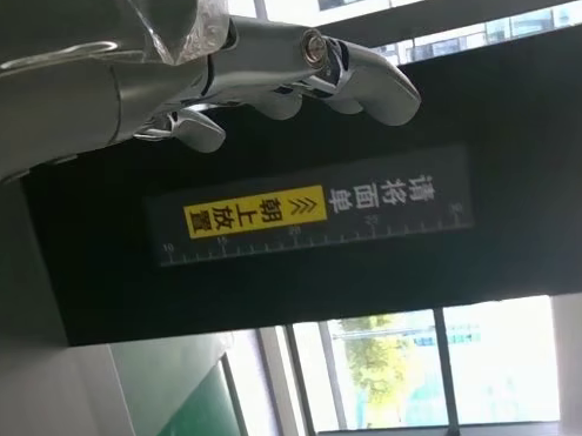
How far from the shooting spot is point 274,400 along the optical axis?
3156 millimetres

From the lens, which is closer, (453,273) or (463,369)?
(453,273)

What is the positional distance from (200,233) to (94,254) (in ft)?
0.266

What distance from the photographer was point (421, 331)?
2909mm

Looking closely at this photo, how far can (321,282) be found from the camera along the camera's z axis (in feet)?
1.047

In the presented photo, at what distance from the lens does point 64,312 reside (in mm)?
364

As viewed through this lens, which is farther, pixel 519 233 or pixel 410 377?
pixel 410 377

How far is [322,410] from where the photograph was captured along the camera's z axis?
3213 mm

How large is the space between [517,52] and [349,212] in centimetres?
12.3

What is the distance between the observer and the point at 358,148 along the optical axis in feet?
0.978

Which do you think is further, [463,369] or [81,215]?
[463,369]

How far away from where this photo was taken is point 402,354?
2.974m

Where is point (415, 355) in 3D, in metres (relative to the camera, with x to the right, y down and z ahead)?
(0.724, 0.802, 2.943)

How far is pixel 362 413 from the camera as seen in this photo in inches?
123.17

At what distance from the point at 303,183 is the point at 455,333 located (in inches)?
106.36

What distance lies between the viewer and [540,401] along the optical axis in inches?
103.76

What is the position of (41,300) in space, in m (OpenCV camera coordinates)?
(-0.175, 0.058, 0.351)

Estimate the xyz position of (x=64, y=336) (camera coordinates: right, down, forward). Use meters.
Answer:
(-0.166, 0.087, 0.365)

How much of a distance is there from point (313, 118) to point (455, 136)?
81 mm

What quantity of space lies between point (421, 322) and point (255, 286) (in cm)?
274.2

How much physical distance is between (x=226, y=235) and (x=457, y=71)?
166 mm
